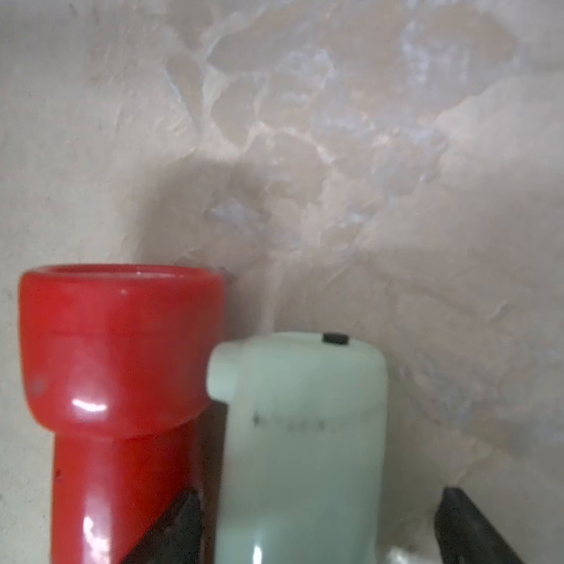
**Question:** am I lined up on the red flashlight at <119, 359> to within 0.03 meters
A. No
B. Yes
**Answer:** A

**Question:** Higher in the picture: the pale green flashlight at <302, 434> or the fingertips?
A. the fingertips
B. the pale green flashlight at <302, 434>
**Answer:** B

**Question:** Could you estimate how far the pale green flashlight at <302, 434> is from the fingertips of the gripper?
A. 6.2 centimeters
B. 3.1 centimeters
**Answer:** B

